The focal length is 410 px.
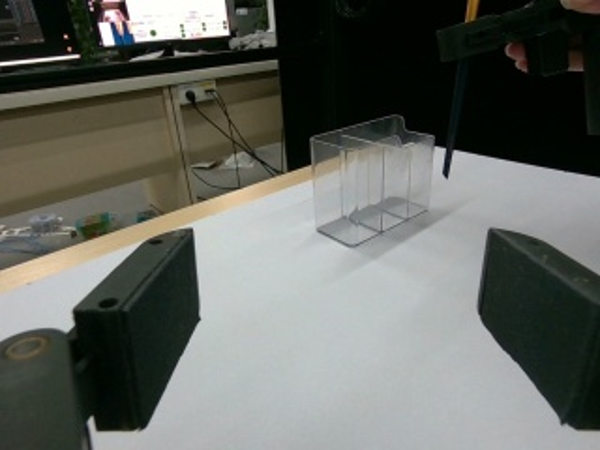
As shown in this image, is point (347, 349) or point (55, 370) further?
point (347, 349)

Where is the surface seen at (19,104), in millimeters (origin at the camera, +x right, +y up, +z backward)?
(-864, 373, -1259)

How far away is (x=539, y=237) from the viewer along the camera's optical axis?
39.5 centimetres

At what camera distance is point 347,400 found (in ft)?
0.79

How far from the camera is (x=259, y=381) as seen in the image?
25.8 cm

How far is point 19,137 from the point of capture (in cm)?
133.7

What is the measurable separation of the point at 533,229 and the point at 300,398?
0.31 m

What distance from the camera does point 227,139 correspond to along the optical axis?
5.715ft

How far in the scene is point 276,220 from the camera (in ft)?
1.54

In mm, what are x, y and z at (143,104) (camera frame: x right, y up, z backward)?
(-579, 449, -1513)

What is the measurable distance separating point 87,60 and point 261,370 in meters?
1.80

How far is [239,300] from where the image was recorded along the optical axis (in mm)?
335

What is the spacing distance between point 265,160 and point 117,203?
0.89m

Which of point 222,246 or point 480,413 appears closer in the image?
point 480,413

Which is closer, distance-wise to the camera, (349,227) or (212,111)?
(349,227)

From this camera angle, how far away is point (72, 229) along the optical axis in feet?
6.24

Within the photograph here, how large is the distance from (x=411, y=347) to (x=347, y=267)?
0.363 ft

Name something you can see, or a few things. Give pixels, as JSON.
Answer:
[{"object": "clear box", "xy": [374, 177]}]
